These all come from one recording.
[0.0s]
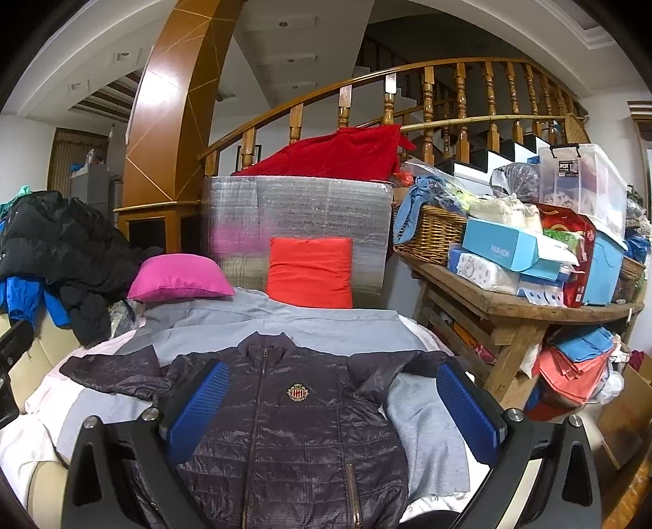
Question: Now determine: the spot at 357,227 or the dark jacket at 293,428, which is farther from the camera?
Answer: spot at 357,227

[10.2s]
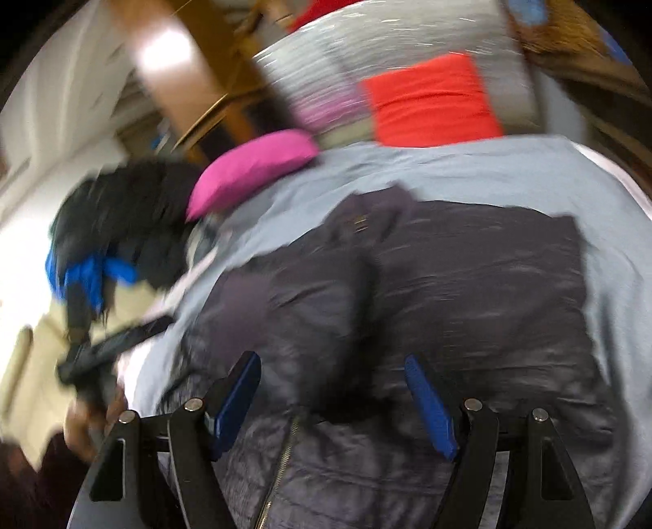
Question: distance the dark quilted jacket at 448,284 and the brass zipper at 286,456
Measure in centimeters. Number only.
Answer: 20

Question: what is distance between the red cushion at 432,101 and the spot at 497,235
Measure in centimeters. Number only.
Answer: 65

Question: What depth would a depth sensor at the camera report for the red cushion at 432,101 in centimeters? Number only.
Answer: 56

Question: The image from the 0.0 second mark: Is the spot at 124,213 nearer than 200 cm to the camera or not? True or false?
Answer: True.

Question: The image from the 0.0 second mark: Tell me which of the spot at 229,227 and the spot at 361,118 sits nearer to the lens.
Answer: spot at 229,227

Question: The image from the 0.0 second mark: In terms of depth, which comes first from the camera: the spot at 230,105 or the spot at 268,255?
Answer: spot at 268,255

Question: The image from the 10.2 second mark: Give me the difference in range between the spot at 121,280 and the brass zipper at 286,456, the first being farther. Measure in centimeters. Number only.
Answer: 43

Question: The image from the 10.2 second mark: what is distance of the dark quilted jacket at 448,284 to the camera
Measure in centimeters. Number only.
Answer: 19

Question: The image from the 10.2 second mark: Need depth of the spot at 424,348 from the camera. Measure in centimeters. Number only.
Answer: 17

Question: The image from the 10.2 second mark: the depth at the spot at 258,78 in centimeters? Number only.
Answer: 78

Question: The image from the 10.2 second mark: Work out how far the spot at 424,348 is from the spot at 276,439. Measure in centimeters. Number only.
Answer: 15

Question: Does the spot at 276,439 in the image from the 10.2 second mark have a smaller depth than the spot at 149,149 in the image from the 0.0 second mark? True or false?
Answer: True.

